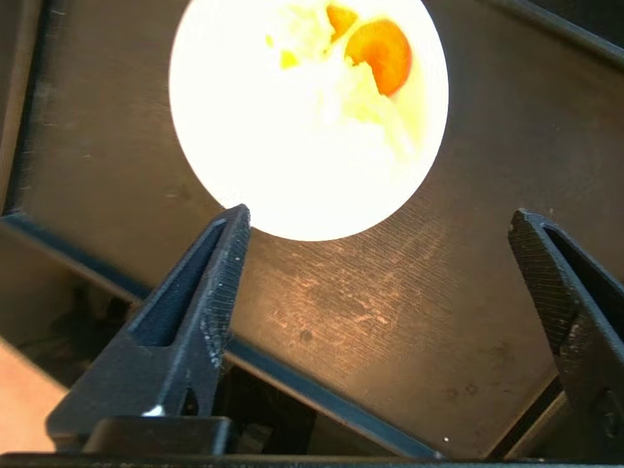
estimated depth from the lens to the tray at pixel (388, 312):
24.3 centimeters
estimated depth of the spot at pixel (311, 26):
19.7 centimeters
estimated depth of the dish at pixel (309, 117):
21.4 centimeters
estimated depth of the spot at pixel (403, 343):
24.6 centimeters
